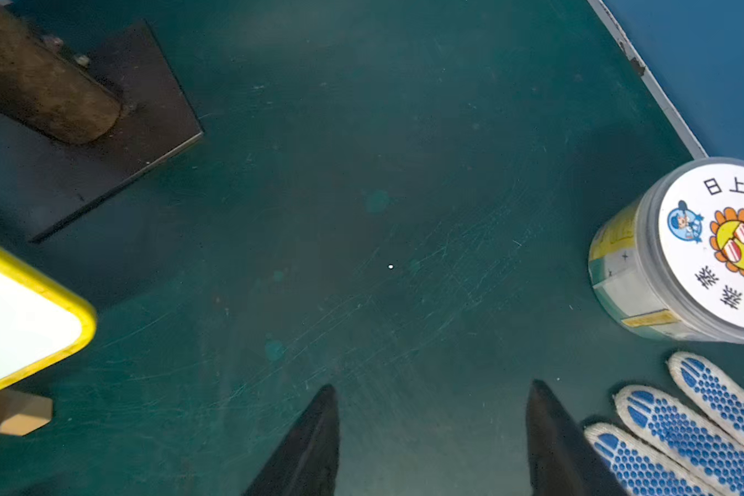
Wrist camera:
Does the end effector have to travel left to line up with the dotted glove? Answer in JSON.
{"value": false}
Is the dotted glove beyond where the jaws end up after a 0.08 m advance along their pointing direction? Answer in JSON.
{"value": false}
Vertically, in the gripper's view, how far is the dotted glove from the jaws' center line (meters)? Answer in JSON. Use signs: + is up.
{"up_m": -0.14}
